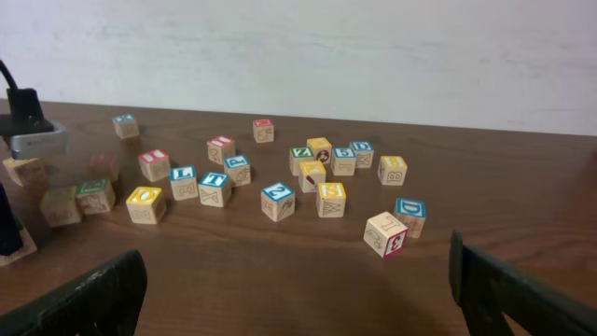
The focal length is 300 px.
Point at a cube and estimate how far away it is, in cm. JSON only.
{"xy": [145, 202], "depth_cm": 32.5}
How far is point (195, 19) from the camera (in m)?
0.533
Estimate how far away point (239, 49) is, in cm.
55.4
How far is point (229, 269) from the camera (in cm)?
29.2
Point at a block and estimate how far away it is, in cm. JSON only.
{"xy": [384, 237], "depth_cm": 29.4}
